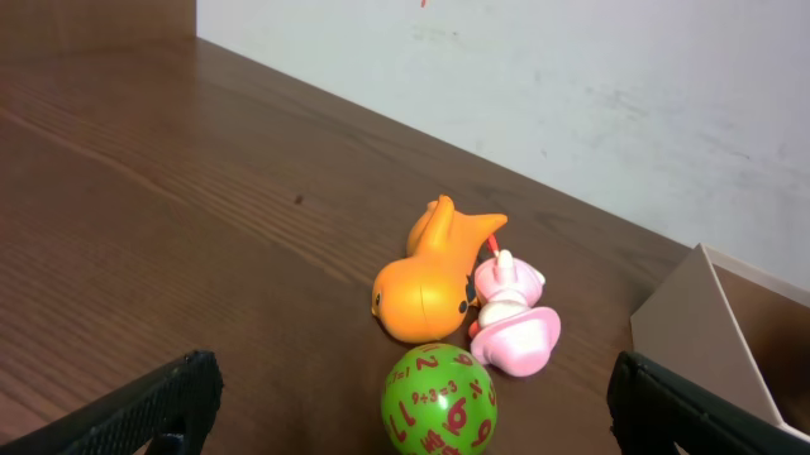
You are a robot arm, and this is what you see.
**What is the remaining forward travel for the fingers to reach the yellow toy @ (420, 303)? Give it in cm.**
15.3

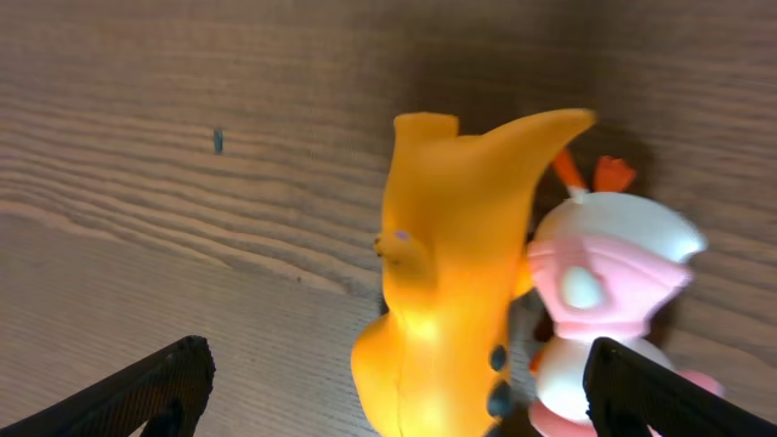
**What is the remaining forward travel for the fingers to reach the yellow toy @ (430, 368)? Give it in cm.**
3.6

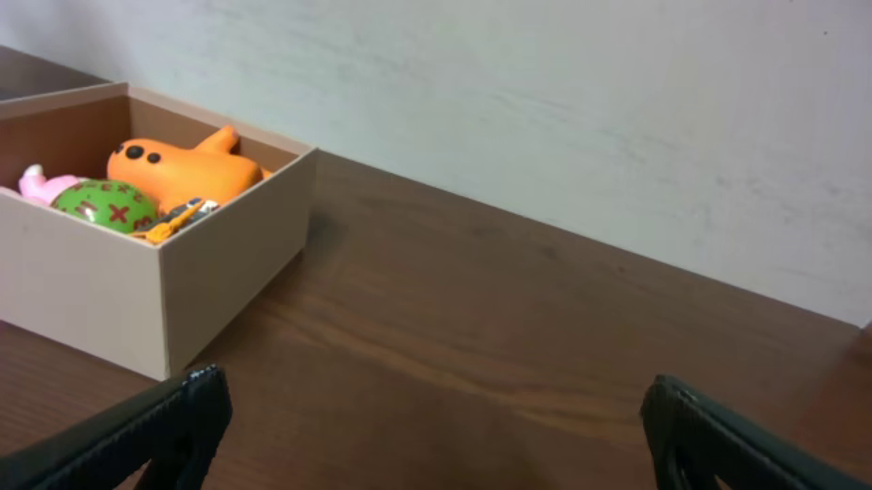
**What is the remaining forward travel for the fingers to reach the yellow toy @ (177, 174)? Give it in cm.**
25.5

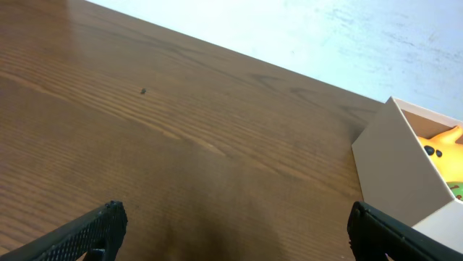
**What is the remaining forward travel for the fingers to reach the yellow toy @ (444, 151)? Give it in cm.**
20.2

